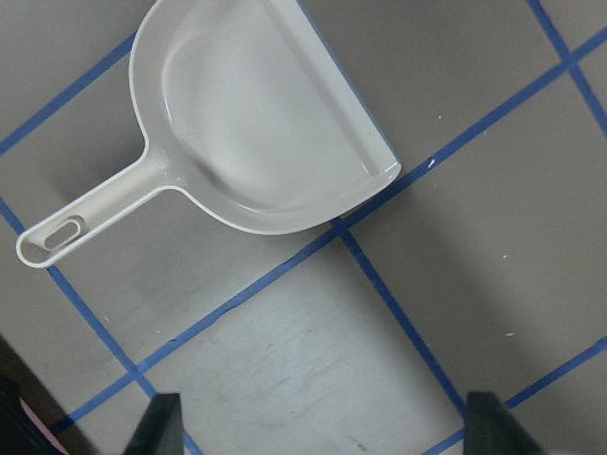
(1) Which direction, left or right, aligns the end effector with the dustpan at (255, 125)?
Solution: Left.
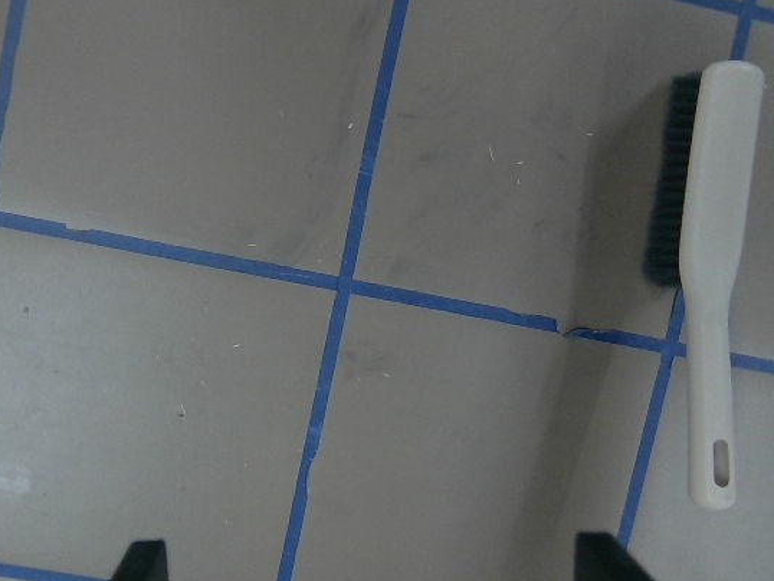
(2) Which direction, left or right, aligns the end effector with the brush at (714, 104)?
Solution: Right.
